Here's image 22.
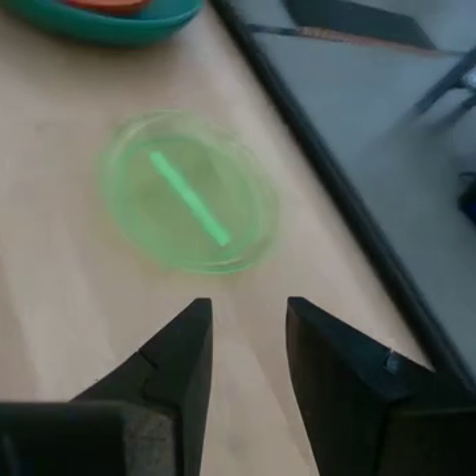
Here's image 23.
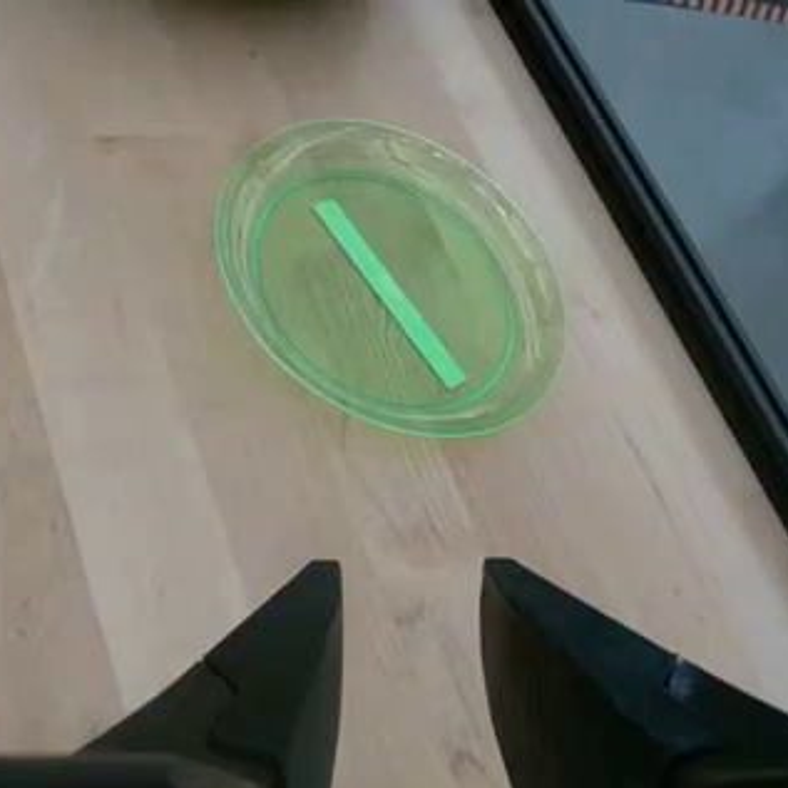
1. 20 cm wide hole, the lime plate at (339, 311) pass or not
yes
